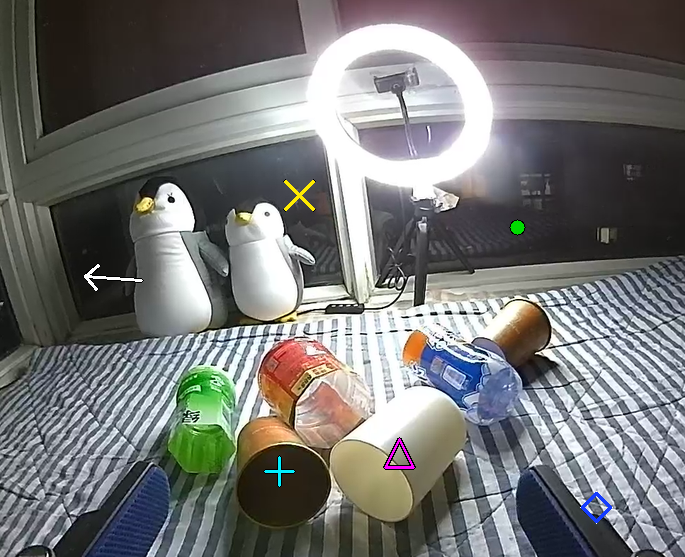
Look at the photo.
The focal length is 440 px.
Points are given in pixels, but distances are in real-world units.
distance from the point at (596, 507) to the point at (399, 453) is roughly 0.17 meters
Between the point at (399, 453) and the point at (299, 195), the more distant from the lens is the point at (299, 195).
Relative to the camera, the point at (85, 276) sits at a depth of 0.92 meters.
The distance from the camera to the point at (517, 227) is 0.83 meters.
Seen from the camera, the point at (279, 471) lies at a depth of 0.32 meters.
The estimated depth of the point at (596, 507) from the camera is 0.26 meters.
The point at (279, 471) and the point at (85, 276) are 0.84 meters apart.
